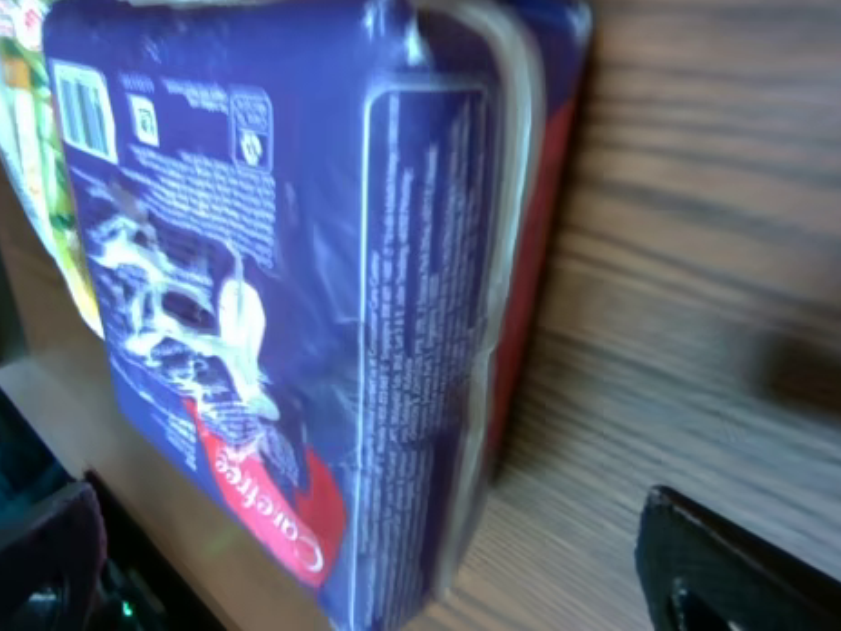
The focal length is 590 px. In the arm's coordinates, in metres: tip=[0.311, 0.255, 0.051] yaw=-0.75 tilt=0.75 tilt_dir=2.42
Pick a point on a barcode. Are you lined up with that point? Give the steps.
Barcode: at (84, 97)
Spot straight below the gripper: (424, 470)
Offset right in the picture ~ -0.091 m
Offset up in the picture ~ 0.057 m
Picture right, in the arm's axes = (cos(yaw), sin(yaw)) = (cos(-0.75), sin(-0.75)) = (0.732, -0.682)
Picture up, in the arm's axes = (-sin(yaw), cos(yaw)) = (0.682, 0.732)
Move = offset right * picture right + offset up * picture up = -0.091 * (0.732, -0.682) + 0.057 * (0.682, 0.732) = (-0.028, 0.104) m
New position = tip + move = (0.311, 0.255) + (-0.028, 0.104) = (0.283, 0.359) m
Length of the move = sqrt((-0.028)**2 + 0.104**2) = 0.108 m
Lined up (within 0.02 m)? 0.108 >= 0.02, so no
